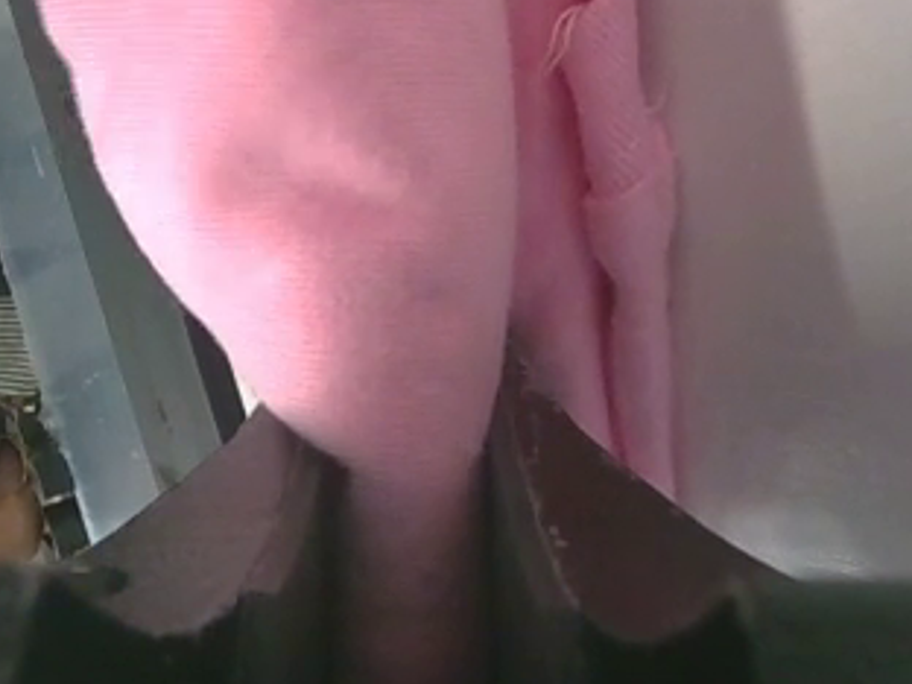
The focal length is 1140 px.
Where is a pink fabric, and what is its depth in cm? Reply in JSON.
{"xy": [346, 36], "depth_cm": 10.4}
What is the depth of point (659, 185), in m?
0.131
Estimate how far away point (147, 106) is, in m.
0.112
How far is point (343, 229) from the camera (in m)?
0.106
